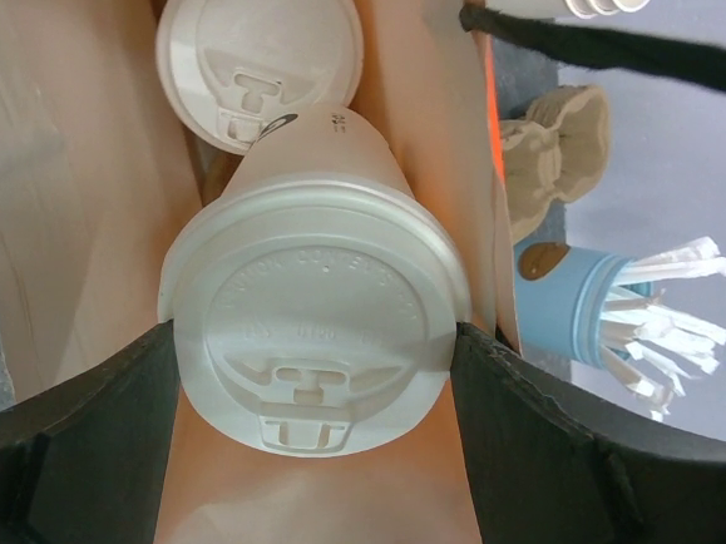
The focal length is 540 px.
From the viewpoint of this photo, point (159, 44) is 9 in away.
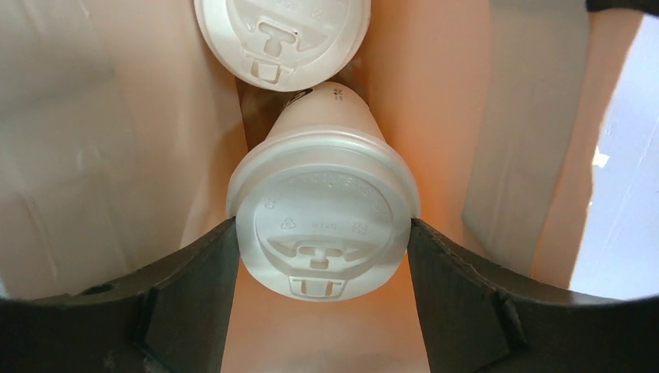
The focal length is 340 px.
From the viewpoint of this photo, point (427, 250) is 5 in away.
